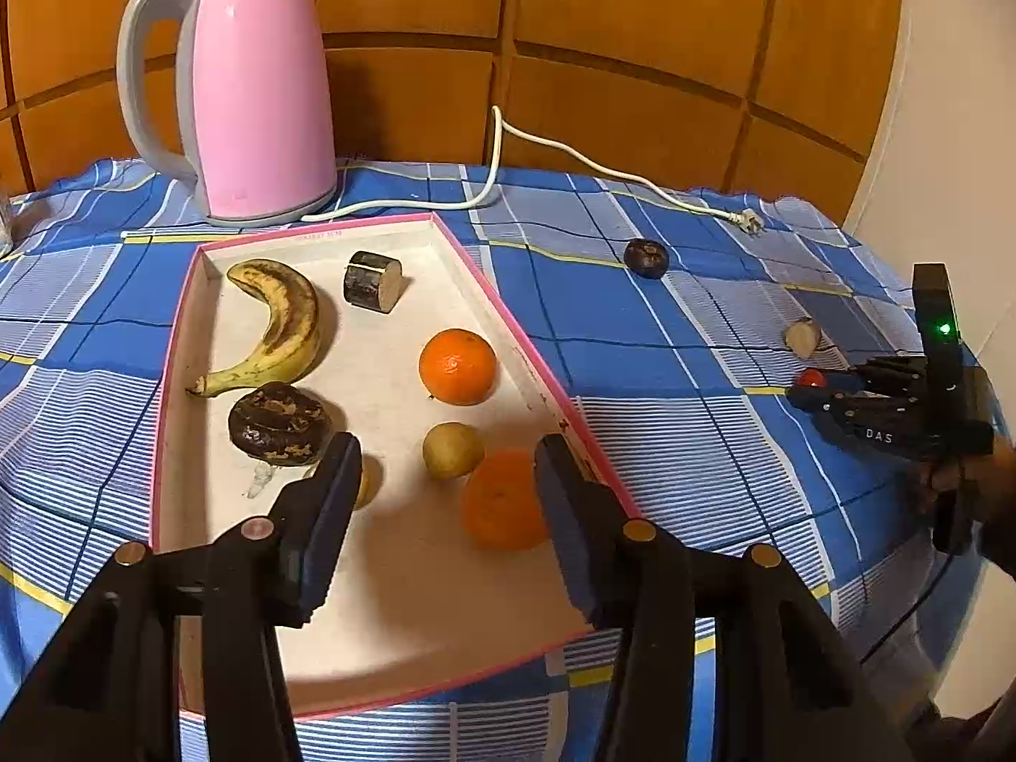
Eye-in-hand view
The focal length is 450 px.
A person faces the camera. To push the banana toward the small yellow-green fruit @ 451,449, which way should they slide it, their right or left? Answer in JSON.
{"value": "left"}

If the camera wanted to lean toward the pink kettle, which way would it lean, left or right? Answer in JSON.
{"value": "left"}

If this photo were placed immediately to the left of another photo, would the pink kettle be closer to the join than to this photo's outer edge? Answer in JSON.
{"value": "no"}

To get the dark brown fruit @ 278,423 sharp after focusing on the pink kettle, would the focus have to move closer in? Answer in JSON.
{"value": "yes"}

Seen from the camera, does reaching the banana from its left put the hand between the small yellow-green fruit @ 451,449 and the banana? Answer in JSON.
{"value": "no"}

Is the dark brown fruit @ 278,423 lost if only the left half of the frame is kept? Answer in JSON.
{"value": "no"}

